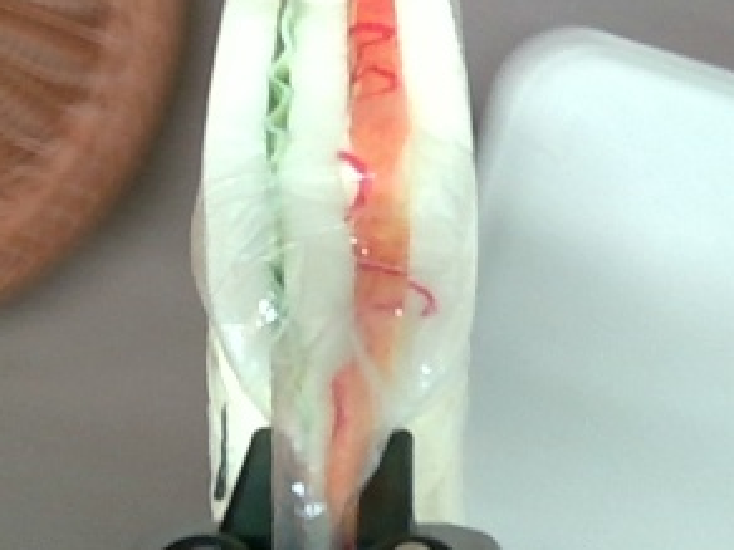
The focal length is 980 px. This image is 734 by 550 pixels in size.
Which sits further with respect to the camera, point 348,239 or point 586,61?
point 586,61

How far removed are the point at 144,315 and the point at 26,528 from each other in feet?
0.384

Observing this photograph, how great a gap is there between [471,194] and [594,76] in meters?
0.249

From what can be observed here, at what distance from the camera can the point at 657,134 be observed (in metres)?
0.385

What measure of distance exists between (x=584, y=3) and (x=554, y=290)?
118 mm

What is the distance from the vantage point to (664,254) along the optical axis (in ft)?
1.302

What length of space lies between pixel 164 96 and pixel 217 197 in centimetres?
26.4

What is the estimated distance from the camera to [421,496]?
0.152 m

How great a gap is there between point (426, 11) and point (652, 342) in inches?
10.69

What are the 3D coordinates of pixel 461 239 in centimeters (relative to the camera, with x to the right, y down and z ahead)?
(1.5, -0.6, 15.2)

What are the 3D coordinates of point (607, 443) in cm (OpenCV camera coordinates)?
(10.2, 7.1, 41.9)

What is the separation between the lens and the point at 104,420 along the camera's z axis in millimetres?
443

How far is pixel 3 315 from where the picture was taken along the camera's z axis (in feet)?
1.431

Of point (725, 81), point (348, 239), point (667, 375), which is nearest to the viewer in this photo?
point (348, 239)

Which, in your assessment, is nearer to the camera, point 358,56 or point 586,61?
point 358,56

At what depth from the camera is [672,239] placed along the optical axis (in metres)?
0.395

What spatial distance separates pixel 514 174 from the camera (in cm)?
39.5

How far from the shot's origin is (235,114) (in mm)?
160

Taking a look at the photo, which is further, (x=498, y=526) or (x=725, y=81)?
(x=498, y=526)

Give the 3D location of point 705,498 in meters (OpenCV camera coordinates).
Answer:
(0.144, 0.094, 0.420)

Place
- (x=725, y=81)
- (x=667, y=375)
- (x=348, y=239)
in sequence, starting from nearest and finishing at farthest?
(x=348, y=239)
(x=725, y=81)
(x=667, y=375)

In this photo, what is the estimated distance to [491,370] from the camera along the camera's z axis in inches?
16.43

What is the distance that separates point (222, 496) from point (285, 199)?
5.0cm
